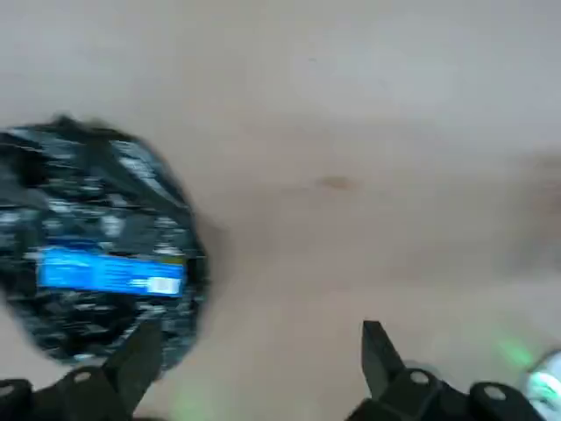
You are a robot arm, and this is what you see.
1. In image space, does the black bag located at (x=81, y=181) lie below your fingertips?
Nope.
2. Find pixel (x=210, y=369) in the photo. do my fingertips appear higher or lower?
Higher.
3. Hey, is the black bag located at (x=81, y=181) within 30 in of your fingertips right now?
Yep.
